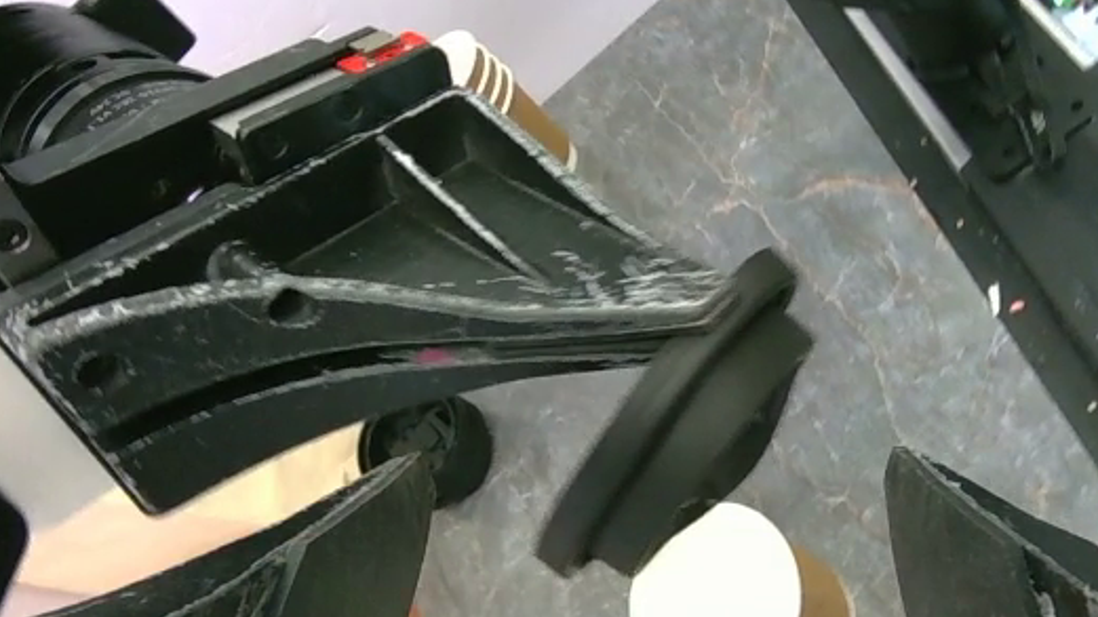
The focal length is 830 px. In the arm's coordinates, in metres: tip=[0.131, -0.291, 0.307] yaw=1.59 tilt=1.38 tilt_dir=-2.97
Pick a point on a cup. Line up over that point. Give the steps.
Cup: at (740, 615)
Where the gripper would land: (688, 487)
Gap right in the picture ≈ -0.114 m, after correcting for the viewing angle (in raw pixels, the point is right of the landing spot)
Gap up in the picture ≈ 0.011 m, after correcting for the viewing angle (in raw pixels, the point is below the landing spot)
Picture right, in the arm's axes = (cos(yaw), sin(yaw)) = (cos(1.59), sin(1.59)) = (-0.019, 1.000)
Picture up, in the arm's axes = (-sin(yaw), cos(yaw)) = (-1.000, -0.019)
Move = gap right × picture right + gap up × picture up = -0.114 × (-0.019, 1.000) + 0.011 × (-1.000, -0.019) = (-0.009, -0.114) m
Goal = tip + move = (0.131, -0.291) + (-0.009, -0.114) = (0.122, -0.405) m
Length of the move = √((-0.009)² + (-0.114)²) = 0.114 m
Already lined up (within 0.02 m)? 0.114 ≥ 0.02, so no
